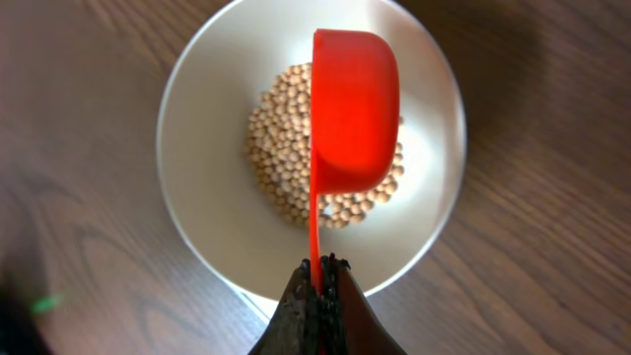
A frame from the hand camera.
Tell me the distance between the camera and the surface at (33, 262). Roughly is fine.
Approximately 40 cm.
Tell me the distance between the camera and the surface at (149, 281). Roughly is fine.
Approximately 33 cm.
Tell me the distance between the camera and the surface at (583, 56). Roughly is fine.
Approximately 20 cm.
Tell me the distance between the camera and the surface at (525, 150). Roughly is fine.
Approximately 22 cm.
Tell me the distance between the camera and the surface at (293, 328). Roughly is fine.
Approximately 7 cm.
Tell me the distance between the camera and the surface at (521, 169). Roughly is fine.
Approximately 22 cm.
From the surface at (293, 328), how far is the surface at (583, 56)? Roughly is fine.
That's roughly 25 cm.
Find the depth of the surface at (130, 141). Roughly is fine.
33 cm.
